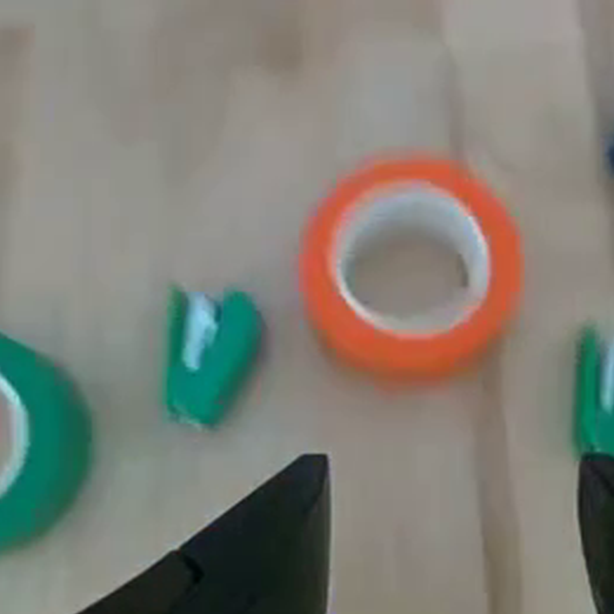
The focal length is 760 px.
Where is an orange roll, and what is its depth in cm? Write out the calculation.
Pixel: (412, 194)
Opposite edges: (299, 268), (521, 268)
Apparent size = 521 - 299 = 222 px
Physical size ≈ 6.1 cm
Distance = focal length × physical size / apparent size = 760 × 6.1 / 222 = 20.9 cm
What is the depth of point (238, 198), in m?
0.238
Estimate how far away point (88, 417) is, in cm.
21.4
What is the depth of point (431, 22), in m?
0.255
